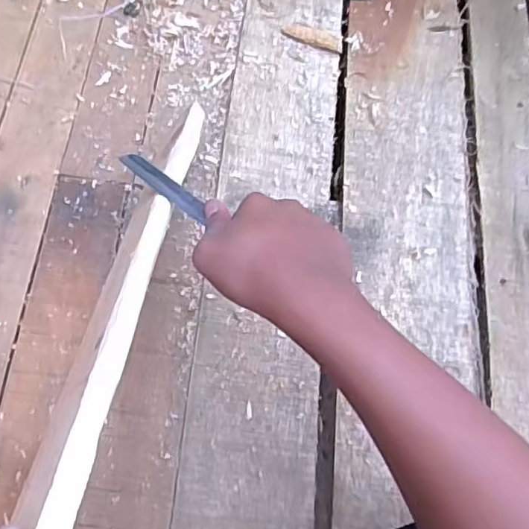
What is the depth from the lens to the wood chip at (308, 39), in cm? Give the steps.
Opposite edges: (281, 29), (342, 46)
Real size across the view ≈ 7.1 cm
Size in the image = √((342 − 281)² + (46 − 29)²) = 63 px
Focal length ≈ 560 px
Distance from the camera = focal length × real size ÷ size in the image = 560 × 7.1 ÷ 63 = 63.1 cm
